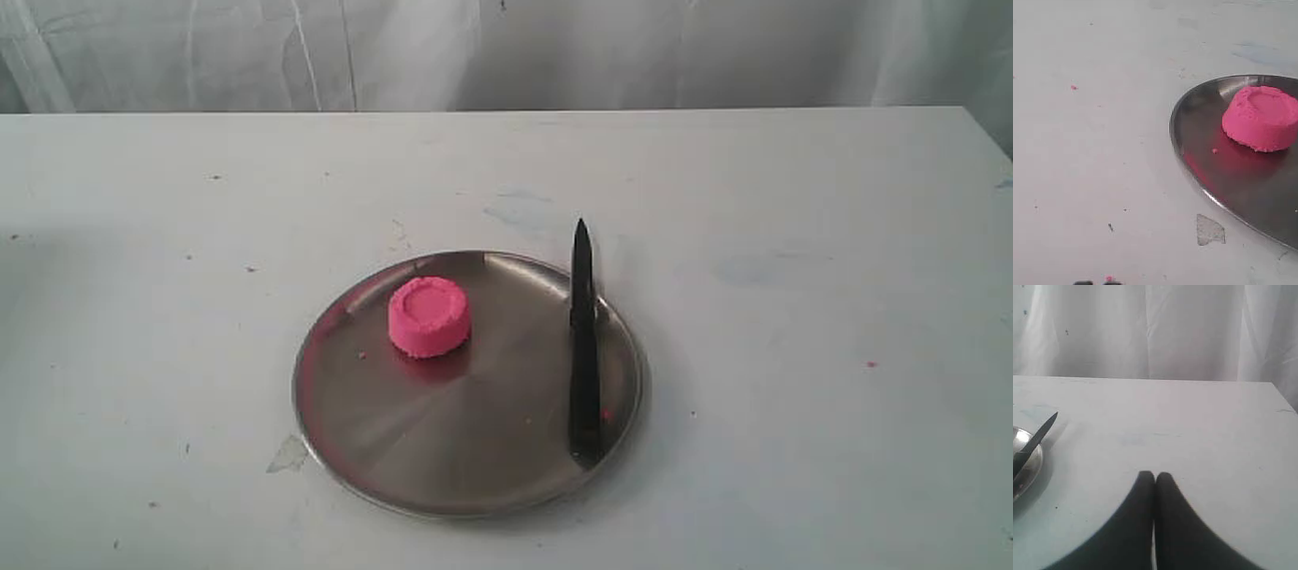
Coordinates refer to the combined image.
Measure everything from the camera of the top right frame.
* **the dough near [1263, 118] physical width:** 2.5 inches
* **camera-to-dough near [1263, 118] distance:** 15.7 inches
